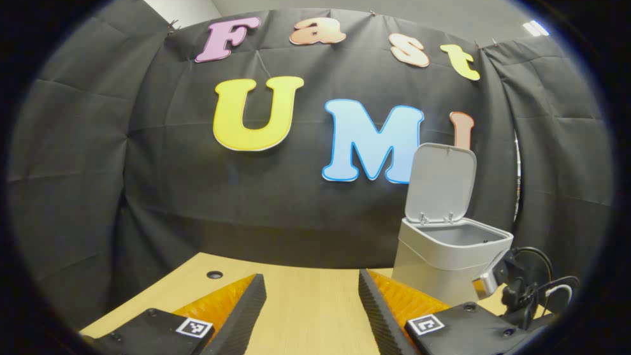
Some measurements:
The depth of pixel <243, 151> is 69.5cm.
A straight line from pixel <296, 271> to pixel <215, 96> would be 83.6cm long.
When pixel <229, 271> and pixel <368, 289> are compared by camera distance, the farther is pixel <229, 271>.
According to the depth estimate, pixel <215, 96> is 69.6cm from the camera.
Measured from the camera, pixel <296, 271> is 66.7cm away.
